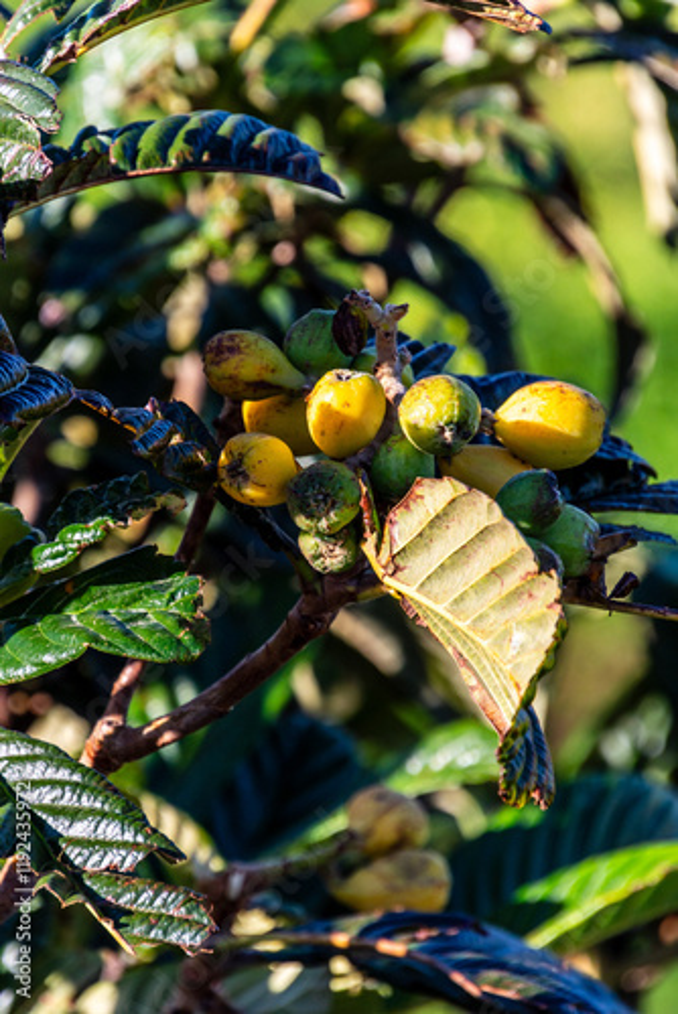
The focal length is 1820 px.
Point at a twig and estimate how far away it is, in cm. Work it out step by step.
Position in the image: (230, 684)
Endpoints: (96, 767), (374, 578)
Apparent span = √((374 - 96)² + (767 - 578)²) = 336 px
Physical span ≈ 10.3 cm
Depth = focal length × physical span / apparent span = 1820 × 10.3 / 336 = 55.8 cm
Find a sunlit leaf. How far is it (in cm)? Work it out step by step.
Position in the image: (480, 609)
Endpoints: (423, 479), (549, 800)
Apparent span = √((549 - 423)² + (800 - 479)²) = 345 px
Physical span ≈ 9.5 cm
Depth = focal length × physical span / apparent span = 1820 × 9.5 / 345 = 50.1 cm
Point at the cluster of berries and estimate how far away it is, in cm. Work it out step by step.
Position in the image: (417, 445)
Endpoints: (214, 388), (595, 522)
Apparent span = √((595 - 214)² + (522 - 388)²) = 404 px
Physical span ≈ 12.0 cm
Depth = focal length × physical span / apparent span = 1820 × 12.0 / 404 = 54.1 cm
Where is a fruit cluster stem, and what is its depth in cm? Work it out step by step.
Position in the image: (384, 339)
Endpoints: (368, 293), (396, 404)
Apparent span = √((396 - 368)² + (404 - 293)²) = 114 px
Physical span ≈ 3.4 cm
Depth = focal length × physical span / apparent span = 1820 × 3.4 / 114 = 54.3 cm
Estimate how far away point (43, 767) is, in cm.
52.1
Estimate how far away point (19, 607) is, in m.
0.553
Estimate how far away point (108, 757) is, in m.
0.571
